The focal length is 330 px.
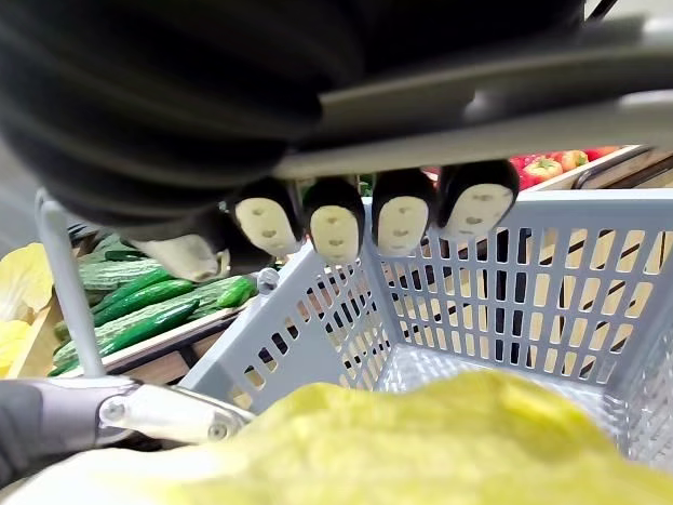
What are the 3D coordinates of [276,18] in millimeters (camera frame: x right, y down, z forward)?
(-8, -32, 46)

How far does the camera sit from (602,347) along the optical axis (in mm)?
267

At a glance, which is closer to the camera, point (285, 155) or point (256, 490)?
point (285, 155)

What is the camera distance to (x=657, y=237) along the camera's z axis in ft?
0.721

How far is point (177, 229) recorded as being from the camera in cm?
7.7

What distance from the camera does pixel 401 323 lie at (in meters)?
0.381

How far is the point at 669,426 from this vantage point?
20.0 centimetres

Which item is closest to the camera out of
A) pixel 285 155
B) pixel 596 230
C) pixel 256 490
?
pixel 285 155

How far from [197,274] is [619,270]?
27.3 cm

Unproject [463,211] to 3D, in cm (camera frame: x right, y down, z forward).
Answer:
(3.2, -1.0, 8.4)

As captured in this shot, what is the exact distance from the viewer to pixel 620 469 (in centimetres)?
12.1

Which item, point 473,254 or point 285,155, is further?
point 473,254

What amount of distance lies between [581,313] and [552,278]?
3.8cm

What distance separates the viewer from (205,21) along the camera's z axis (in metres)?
0.043

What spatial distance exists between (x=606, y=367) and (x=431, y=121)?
0.324 metres

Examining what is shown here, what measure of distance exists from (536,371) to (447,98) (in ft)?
1.102

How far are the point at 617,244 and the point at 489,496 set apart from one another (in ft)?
0.673

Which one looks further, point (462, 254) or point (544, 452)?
point (462, 254)

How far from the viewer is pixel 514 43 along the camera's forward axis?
53mm

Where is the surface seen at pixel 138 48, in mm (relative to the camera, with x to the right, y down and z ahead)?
(-26, -27, 43)

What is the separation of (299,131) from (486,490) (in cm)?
13.5

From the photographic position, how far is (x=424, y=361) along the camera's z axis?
1.196 ft

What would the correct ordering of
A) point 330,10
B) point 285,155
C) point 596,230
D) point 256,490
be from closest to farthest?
point 330,10, point 285,155, point 256,490, point 596,230
